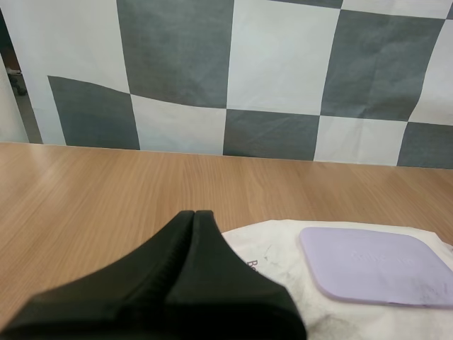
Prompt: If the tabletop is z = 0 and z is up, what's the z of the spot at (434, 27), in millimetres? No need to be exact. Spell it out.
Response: Two hundred sixteen millimetres

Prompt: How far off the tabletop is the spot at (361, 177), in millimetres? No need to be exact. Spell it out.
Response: Zero millimetres

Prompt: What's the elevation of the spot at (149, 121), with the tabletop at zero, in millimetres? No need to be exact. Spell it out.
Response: Forty-three millimetres

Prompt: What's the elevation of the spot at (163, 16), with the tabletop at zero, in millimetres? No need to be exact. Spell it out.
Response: One hundred ninety-five millimetres

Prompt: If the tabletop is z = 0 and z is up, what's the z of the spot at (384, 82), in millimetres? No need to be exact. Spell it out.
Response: One hundred thirty-four millimetres

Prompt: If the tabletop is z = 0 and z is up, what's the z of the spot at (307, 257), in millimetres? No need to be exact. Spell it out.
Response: Seventy-six millimetres

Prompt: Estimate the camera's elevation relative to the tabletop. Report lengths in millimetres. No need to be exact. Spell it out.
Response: Two hundred twenty-six millimetres

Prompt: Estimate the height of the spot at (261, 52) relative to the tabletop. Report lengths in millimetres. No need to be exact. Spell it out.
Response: One hundred sixty millimetres

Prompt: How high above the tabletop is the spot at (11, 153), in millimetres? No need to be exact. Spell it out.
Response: Zero millimetres

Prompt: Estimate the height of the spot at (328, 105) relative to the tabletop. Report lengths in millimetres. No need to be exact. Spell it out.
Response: Ninety-one millimetres

